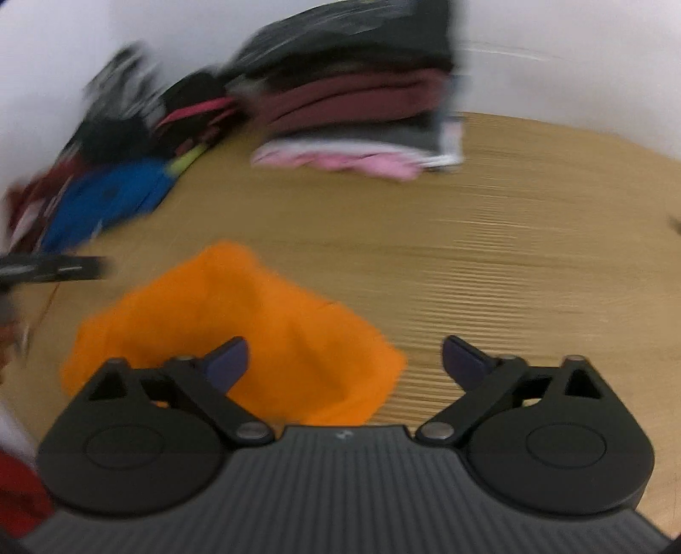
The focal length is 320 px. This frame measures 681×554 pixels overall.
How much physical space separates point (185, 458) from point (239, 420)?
0.017 m

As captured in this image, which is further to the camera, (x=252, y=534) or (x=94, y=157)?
(x=94, y=157)

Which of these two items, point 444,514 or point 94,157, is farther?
point 94,157

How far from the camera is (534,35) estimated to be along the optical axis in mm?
420

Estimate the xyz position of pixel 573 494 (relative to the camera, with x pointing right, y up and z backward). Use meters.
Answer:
(0.040, -0.037, -0.035)

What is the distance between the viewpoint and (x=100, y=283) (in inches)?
15.45

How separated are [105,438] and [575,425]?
101 millimetres

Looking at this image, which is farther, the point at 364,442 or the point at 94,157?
the point at 94,157

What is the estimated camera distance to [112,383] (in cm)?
7.2

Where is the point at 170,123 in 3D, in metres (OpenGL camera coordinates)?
(-0.385, 0.349, -0.587)

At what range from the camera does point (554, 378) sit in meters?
0.074

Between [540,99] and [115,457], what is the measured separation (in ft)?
2.600

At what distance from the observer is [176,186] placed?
1.881 feet

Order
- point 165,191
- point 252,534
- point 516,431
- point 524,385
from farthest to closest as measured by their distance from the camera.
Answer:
point 165,191 → point 524,385 → point 516,431 → point 252,534

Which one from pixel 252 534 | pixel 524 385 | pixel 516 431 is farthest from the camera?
pixel 524 385

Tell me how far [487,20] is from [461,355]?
674mm

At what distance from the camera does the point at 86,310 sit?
13.88 inches

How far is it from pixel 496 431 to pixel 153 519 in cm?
6.6

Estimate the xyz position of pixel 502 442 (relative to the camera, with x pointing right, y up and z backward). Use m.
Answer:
(0.032, -0.032, -0.052)

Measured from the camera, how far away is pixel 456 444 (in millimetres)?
58

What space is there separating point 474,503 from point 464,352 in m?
0.072

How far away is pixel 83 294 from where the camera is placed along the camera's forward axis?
0.382m

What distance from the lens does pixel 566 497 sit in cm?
3.5
